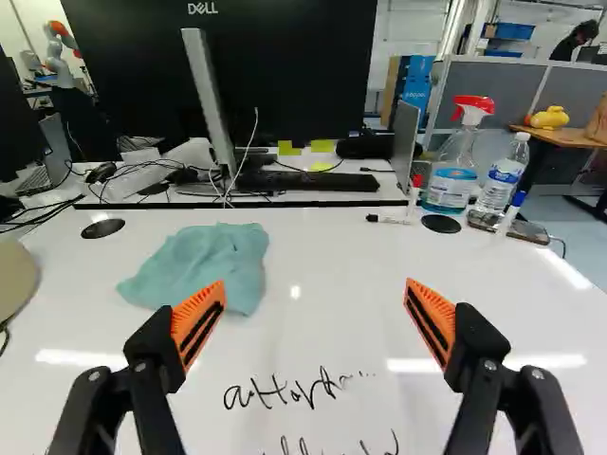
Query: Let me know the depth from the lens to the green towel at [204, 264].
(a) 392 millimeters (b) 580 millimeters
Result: a
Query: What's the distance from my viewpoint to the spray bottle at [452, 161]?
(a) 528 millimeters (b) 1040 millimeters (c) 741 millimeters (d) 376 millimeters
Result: a
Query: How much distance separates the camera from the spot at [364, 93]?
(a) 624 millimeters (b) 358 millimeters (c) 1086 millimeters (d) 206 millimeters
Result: a
